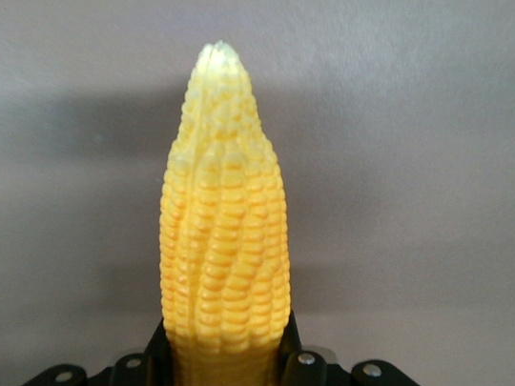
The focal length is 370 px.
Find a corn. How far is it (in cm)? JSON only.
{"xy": [225, 262], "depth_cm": 11.4}
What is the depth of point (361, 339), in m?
0.201
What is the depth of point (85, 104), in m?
0.171
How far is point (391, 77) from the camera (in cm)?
16.3
